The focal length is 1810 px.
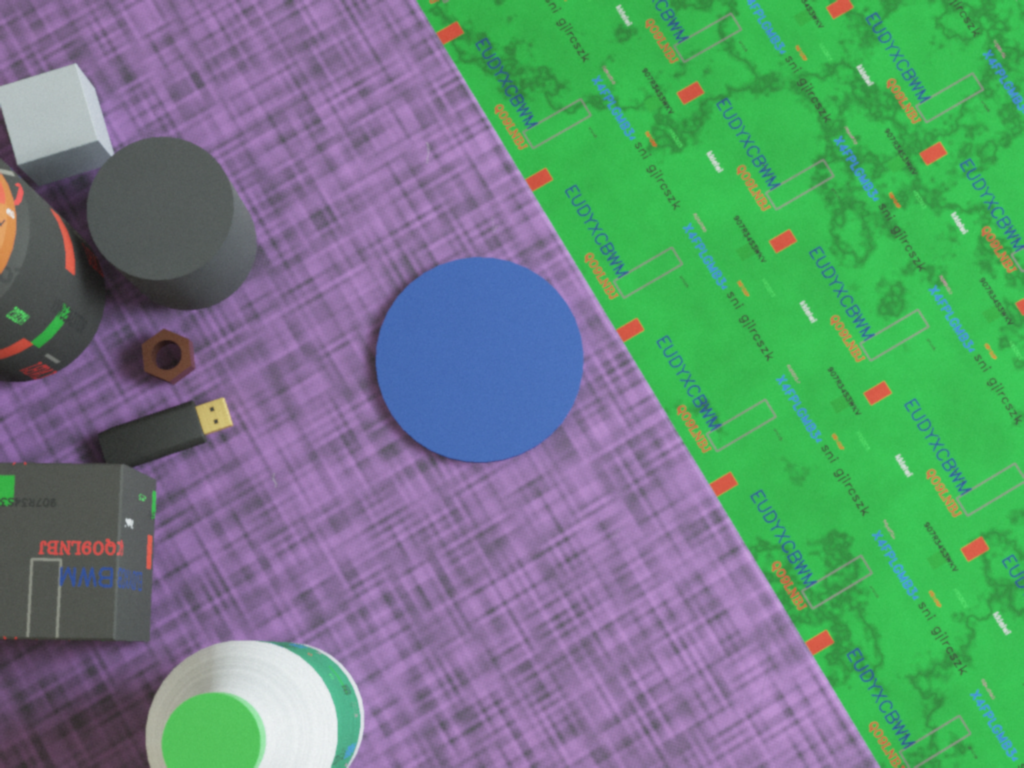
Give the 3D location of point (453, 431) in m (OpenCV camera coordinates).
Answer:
(-0.024, 0.019, 0.740)

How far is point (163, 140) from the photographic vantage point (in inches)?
27.50

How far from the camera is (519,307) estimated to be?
748mm

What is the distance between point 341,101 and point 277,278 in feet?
0.264

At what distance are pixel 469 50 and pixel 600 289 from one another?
0.824ft

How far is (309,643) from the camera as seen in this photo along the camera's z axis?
732mm

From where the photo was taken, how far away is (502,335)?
0.746 meters

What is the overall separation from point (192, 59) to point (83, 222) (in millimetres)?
83

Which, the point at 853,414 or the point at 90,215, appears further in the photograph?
the point at 853,414

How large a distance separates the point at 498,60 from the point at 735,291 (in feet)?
0.988

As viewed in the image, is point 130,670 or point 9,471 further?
point 130,670

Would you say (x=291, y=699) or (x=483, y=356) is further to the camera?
(x=483, y=356)

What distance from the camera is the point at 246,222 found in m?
0.728

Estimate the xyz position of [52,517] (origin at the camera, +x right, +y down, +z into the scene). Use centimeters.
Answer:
(-17.1, 5.0, 67.5)

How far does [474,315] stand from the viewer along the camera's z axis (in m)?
0.747

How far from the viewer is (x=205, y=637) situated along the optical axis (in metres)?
0.732

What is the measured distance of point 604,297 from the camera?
161.6 centimetres

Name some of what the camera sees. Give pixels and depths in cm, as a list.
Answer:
- cylinder [172, 223]: 69.4 cm
- nut [157, 345]: 74.3 cm
